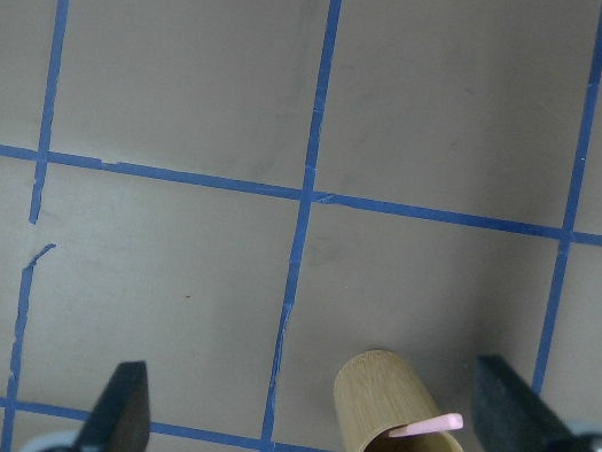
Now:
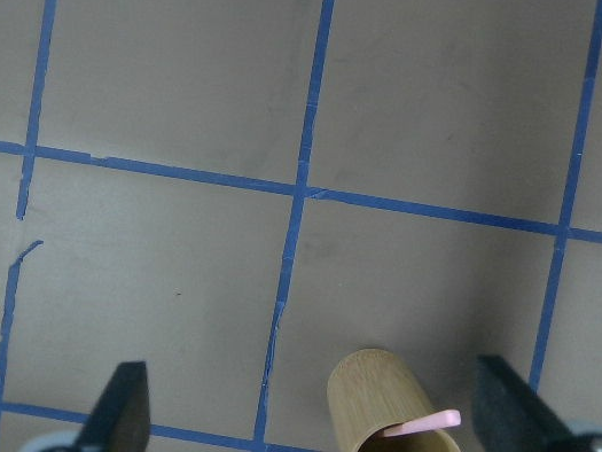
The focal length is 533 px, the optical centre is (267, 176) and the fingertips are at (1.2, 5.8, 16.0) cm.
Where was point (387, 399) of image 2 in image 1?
[391, 401]
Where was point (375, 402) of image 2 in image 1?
[380, 403]
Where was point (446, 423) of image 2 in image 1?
[449, 426]
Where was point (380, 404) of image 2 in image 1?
[385, 405]
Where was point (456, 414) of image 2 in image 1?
[459, 418]
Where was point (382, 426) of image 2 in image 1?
[387, 427]
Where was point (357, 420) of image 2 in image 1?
[362, 421]
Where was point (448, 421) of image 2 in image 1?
[451, 424]
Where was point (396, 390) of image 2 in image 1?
[400, 392]
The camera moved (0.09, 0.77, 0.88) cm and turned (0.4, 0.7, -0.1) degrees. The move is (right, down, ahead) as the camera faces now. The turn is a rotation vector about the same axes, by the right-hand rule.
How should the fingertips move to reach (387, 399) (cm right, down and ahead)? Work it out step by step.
Match in image 1: (391, 401)
Lens distortion: small
With the camera's turn undone = (391, 401) rotated by (-0.4, -0.7, 0.1) degrees = (384, 405)
Parallax in y = 405 - 399 = 6 px, too small to triangulate
Depth by eye ≈ 38.2 cm
Right of the camera = (x - centre x) × depth / focal length = (387 - 267) × 38.2 / 533 = 8.6 cm
Down from the camera = (y - centre y) × depth / focal length = (399 - 176) × 38.2 / 533 = 16.0 cm
Offset = (right, down, depth) - fingertips = (8.6, 16.0, 38.2) - (1.2, 5.8, 16.0) = (7.4, 10.2, 22.2) cm
Between the fingers? no
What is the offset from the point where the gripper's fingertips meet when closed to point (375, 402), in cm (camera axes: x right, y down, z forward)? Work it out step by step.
Match in image 1: (380, 403)
Lens distortion: small
With the camera's turn undone = (380, 403) rotated by (-0.4, -0.7, 0.1) degrees = (373, 407)
Parallax in y = 407 - 402 = 5 px, too small to triangulate
Depth by eye ≈ 38.3 cm
Right of the camera = (x - centre x) × depth / focal length = (375 - 267) × 38.3 / 533 = 7.8 cm
Down from the camera = (y - centre y) × depth / focal length = (402 - 176) × 38.3 / 533 = 16.2 cm
Offset = (right, down, depth) - fingertips = (7.8, 16.2, 38.3) - (1.2, 5.8, 16.0) = (6.6, 10.4, 22.3) cm
Between the fingers? no
